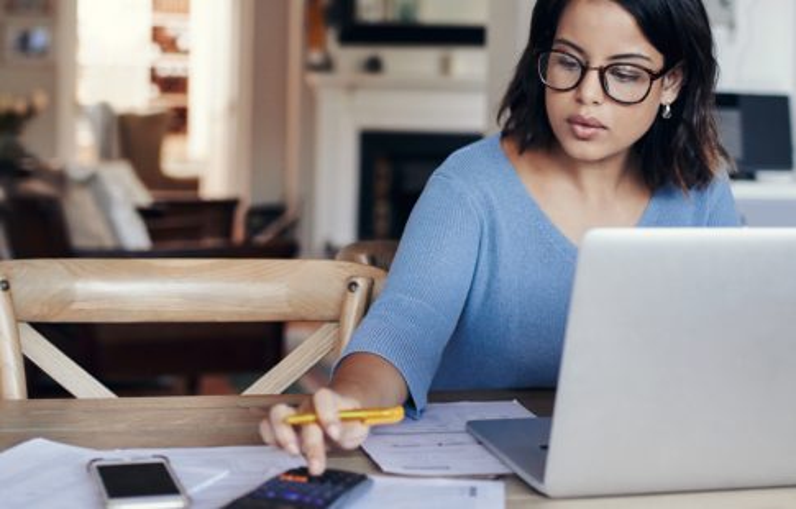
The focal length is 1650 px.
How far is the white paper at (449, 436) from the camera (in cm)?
167.9
